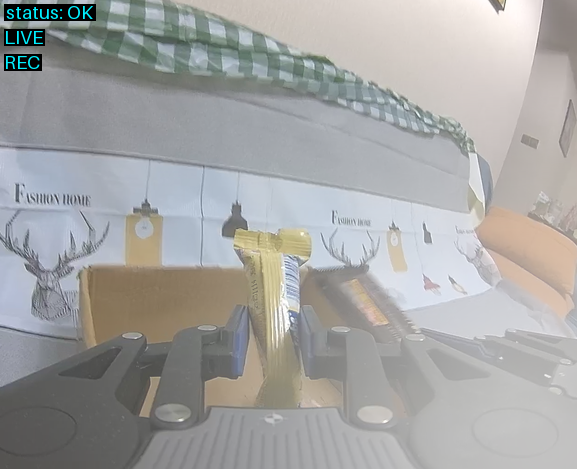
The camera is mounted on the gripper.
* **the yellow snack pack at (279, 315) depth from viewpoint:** 140 mm
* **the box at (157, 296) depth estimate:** 334 mm
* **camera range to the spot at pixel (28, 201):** 397 mm
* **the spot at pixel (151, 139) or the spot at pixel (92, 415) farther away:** the spot at pixel (151, 139)
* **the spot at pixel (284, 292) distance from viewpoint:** 149 mm
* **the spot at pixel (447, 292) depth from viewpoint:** 885 mm
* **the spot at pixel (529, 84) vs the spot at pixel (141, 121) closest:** the spot at pixel (141, 121)
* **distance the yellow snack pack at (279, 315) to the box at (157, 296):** 236 mm
